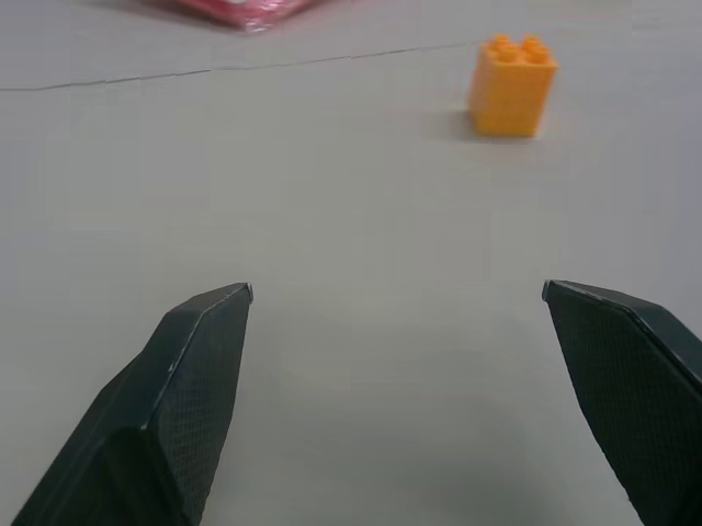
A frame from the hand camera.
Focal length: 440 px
- From the camera, how far is the spot at pixel [635, 380] (millimetres)? Leave out the unit.
= 68
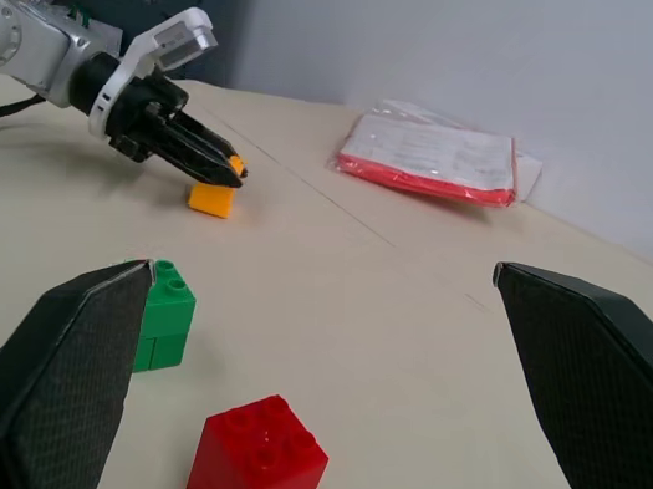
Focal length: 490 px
- From the camera, how far is the spot at pixel [529, 171] (millimetres)? Leave out the unit.
= 750
